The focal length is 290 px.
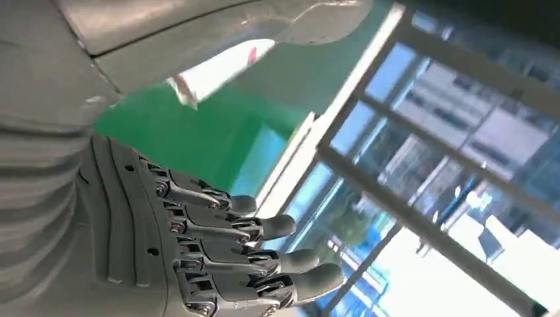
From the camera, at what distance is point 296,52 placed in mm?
490

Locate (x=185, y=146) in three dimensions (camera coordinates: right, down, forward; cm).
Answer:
(-16.6, -2.3, 49.8)

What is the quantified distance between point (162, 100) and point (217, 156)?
8.37 inches

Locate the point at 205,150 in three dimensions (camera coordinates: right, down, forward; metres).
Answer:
(-0.146, -0.019, 0.548)

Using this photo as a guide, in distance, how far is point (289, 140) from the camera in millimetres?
811

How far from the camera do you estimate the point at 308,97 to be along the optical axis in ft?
2.037

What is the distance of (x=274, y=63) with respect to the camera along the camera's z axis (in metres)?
0.466

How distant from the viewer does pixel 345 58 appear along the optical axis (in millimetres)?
625

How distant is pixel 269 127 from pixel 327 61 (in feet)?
0.656

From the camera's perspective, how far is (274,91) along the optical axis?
1.698 feet

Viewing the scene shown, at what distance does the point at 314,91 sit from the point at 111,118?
40.1cm

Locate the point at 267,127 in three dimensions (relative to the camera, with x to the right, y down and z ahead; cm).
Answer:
(-3.1, -7.6, 67.2)

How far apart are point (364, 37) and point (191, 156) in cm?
44.6

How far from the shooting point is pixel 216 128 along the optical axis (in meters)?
0.529

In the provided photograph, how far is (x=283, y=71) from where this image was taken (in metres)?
0.499

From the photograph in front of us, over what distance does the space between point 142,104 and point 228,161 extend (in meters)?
0.280

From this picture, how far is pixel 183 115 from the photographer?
446 mm
